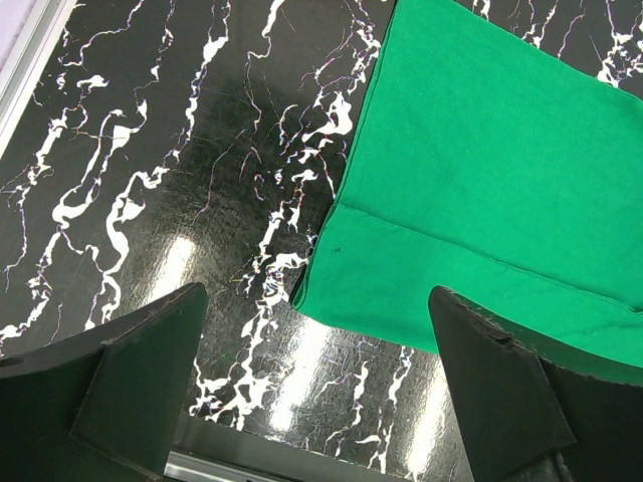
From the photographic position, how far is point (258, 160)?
34.4 centimetres

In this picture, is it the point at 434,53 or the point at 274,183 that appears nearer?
the point at 274,183

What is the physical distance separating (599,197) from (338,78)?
301mm

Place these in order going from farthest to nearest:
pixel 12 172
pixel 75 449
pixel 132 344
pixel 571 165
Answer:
pixel 571 165 > pixel 12 172 > pixel 132 344 > pixel 75 449

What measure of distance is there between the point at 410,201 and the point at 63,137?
300 mm

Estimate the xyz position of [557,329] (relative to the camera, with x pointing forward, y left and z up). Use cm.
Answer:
(39.3, -23.7, -8.6)

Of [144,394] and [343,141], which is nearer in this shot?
[144,394]

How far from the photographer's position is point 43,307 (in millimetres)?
307

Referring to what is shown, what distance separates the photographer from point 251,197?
1.121 feet

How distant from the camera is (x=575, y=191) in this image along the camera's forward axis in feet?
1.33

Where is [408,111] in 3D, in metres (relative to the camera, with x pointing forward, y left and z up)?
(0.371, -0.081, 0.126)

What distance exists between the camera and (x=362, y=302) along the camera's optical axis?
0.35 meters

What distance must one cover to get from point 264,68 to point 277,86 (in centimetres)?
1.9

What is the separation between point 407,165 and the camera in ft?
1.21

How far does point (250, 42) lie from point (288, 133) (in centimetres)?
8.7

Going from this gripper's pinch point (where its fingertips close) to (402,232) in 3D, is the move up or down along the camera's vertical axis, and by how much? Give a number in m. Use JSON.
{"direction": "up", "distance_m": 0.031}

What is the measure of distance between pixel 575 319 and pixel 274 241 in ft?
1.03

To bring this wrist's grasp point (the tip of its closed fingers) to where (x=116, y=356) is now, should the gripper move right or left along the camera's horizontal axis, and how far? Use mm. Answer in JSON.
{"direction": "left", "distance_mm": 44}

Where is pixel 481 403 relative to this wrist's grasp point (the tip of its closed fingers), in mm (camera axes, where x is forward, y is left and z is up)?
(-47, -44, -23)

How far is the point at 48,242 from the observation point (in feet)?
1.01

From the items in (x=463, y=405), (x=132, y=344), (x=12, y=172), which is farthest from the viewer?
(x=12, y=172)

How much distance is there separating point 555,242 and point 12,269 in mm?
490

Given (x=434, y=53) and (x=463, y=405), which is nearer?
(x=463, y=405)

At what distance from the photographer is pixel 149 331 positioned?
0.10 metres

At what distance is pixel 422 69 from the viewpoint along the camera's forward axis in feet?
1.23

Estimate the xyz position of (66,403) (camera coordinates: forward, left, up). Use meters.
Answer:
(0.070, 0.046, -0.028)

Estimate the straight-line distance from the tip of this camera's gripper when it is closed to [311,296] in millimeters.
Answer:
189
